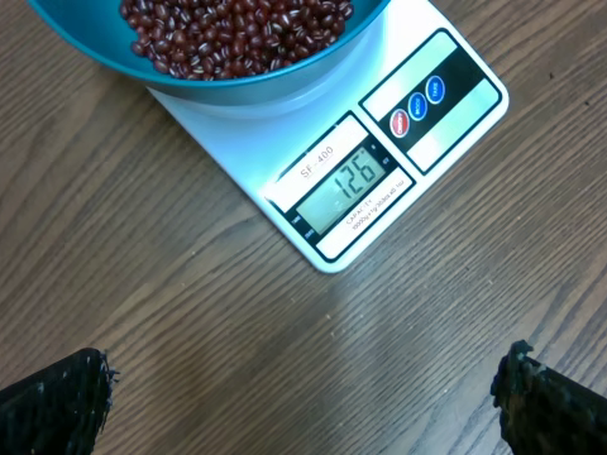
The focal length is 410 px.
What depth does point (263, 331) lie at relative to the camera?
238mm

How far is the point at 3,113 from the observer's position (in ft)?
0.825

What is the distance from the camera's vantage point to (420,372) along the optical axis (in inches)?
9.27

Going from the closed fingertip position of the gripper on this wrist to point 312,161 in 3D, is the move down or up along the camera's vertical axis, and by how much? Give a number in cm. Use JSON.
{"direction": "up", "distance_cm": 7.0}

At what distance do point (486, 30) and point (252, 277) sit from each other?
210mm

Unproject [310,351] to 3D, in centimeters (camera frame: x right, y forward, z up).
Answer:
(0.4, 23.7, -7.2)

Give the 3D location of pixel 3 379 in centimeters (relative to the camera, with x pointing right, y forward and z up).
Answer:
(-17.3, 23.6, -8.8)

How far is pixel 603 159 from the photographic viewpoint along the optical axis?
9.70 inches

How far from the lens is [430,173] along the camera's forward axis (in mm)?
231

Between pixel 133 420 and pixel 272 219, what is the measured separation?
5.51 inches

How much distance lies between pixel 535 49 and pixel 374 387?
0.229 metres

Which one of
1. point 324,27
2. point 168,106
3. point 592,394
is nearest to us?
point 592,394

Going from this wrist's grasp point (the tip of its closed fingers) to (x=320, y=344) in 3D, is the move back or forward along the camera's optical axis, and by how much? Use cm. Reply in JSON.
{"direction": "forward", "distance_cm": 14.2}

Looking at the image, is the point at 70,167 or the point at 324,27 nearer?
the point at 324,27

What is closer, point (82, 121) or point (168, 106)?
point (168, 106)

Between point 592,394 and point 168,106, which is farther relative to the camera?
point 168,106

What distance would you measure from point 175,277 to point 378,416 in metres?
0.142

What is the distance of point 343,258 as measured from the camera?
227 mm

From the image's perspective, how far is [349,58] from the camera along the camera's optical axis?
225 millimetres

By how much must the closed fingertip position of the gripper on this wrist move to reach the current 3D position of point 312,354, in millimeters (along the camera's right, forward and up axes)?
(5, 141, -39)

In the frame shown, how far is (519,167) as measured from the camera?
24.6cm

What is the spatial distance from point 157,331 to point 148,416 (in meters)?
0.048

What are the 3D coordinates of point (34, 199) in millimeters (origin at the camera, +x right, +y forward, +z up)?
(-161, 246, 17)

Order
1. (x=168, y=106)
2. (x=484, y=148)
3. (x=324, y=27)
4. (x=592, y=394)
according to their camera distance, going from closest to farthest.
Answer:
1. (x=592, y=394)
2. (x=324, y=27)
3. (x=168, y=106)
4. (x=484, y=148)

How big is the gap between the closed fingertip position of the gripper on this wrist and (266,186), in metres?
0.144

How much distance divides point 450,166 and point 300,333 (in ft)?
0.439

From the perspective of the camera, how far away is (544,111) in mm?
249
